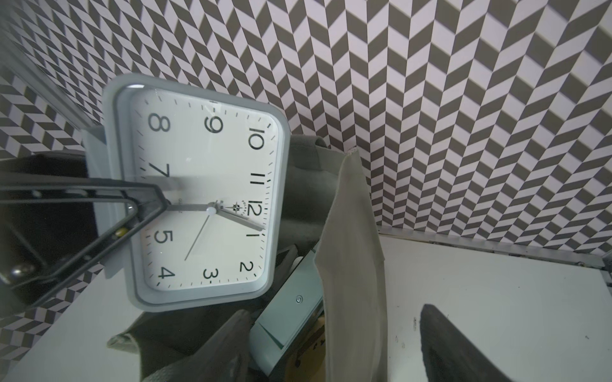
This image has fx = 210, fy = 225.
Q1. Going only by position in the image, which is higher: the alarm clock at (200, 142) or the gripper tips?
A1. the alarm clock at (200, 142)

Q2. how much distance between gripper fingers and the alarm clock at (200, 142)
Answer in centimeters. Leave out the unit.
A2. 13.3

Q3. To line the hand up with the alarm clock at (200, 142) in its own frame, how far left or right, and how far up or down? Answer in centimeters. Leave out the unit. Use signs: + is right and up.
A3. -8.6, 5.4

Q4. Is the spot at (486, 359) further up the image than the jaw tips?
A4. no

